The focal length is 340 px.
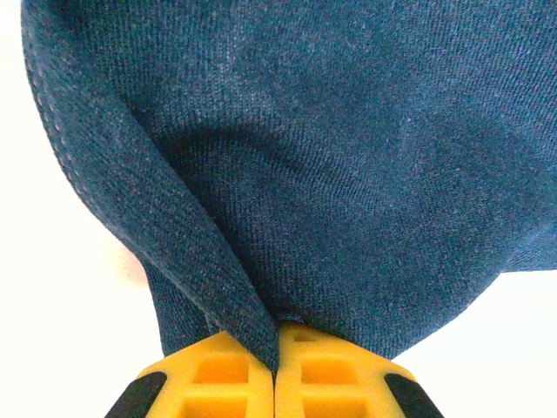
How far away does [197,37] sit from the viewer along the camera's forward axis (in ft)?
0.301

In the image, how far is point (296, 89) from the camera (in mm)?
99

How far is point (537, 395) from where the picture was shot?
0.452ft

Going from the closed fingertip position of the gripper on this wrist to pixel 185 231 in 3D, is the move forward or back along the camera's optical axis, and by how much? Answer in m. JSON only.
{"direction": "back", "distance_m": 0.019}

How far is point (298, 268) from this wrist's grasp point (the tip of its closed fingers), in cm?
2.0

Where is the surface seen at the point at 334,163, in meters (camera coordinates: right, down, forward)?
(0.018, -0.014, 0.102)

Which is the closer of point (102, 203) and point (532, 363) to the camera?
point (102, 203)

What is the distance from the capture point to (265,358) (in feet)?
0.225

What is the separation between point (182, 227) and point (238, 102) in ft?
0.129

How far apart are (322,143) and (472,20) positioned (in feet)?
0.200

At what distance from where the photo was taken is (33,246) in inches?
4.66

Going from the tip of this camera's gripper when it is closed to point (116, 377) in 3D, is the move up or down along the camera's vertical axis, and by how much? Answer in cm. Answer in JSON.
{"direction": "down", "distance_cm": 2.8}

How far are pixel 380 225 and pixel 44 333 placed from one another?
0.126 m

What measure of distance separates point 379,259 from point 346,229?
0.014 m

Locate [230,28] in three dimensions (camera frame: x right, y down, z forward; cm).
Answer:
(-1.2, -5.0, 9.3)

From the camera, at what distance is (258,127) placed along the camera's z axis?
0.311 feet

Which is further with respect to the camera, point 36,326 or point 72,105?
point 36,326

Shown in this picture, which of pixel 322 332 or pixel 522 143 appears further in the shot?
pixel 522 143

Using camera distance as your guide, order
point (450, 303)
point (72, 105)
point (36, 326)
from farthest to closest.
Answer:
point (36, 326) > point (450, 303) > point (72, 105)

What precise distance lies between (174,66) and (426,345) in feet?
0.430

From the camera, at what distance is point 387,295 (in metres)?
0.102

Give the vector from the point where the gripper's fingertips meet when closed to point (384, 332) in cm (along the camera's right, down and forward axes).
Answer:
(3.1, 0.0, 0.4)

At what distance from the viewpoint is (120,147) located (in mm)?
73

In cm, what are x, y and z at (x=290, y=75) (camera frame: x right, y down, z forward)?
(0.5, -3.9, 9.9)

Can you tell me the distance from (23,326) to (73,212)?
0.048 m

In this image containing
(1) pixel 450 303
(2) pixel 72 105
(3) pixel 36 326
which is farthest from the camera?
(3) pixel 36 326

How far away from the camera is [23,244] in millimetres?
118
